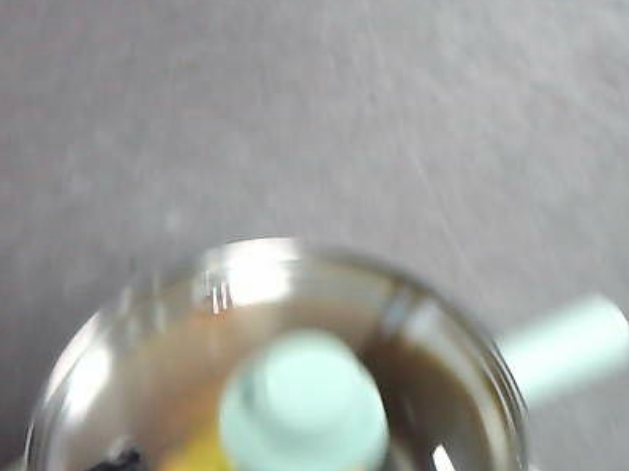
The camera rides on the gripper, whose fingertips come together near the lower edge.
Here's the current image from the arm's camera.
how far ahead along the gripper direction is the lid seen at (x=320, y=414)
Roughly 2.6 in ahead of the tips.
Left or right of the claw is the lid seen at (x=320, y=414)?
The lid seen at (x=320, y=414)? left.
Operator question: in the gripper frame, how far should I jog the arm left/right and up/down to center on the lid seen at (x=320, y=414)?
It's 1.1 in to the left and 1.1 in down in the gripper's frame.
